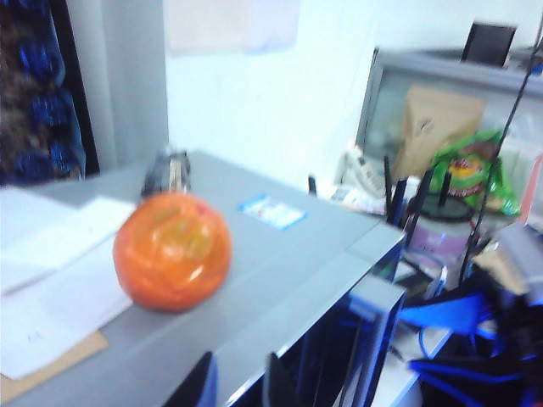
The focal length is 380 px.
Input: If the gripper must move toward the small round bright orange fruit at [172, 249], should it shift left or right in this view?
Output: Left.
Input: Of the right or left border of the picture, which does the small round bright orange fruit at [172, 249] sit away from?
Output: Right.
